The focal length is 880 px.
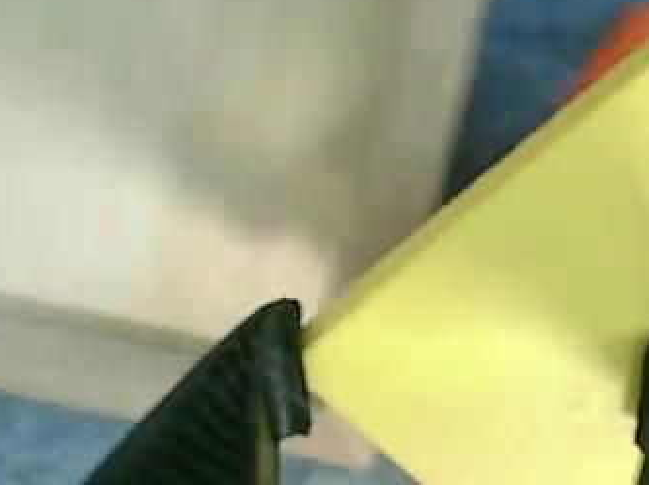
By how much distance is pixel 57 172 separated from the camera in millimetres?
140

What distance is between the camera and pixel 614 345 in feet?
0.353

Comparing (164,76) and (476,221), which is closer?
(476,221)

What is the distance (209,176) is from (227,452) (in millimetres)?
51

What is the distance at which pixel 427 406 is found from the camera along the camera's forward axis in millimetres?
114

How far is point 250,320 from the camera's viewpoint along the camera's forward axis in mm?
113

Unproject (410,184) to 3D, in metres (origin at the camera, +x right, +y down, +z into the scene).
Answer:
(0.012, -0.008, 0.126)

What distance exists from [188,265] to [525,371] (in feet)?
0.192

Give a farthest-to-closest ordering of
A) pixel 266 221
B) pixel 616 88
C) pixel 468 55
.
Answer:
1. pixel 266 221
2. pixel 468 55
3. pixel 616 88

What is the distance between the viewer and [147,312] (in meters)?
0.149

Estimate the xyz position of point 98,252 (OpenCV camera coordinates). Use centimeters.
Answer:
(-3.5, 0.1, 14.5)

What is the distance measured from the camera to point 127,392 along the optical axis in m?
0.147

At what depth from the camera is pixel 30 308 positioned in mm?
151

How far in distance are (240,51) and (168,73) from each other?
11 millimetres

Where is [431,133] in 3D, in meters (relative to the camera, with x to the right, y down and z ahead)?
(0.015, -0.015, 0.122)

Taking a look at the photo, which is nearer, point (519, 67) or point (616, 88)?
point (616, 88)

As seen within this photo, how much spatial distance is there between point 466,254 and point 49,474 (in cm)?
9.9

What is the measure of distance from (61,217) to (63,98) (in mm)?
19

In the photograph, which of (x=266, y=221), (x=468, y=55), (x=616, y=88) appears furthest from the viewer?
(x=266, y=221)

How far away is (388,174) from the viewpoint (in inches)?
4.94

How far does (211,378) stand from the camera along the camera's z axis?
0.104 m

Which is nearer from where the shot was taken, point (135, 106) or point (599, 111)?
point (599, 111)
